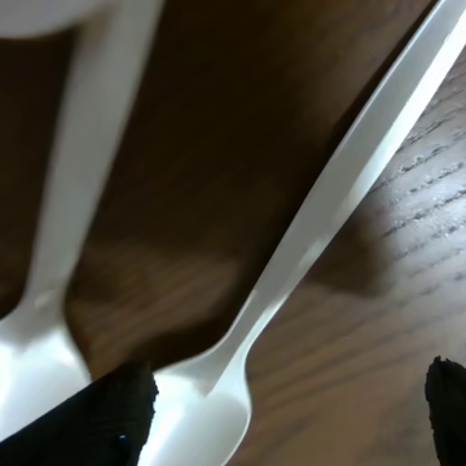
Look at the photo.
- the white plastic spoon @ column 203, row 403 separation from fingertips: 4cm
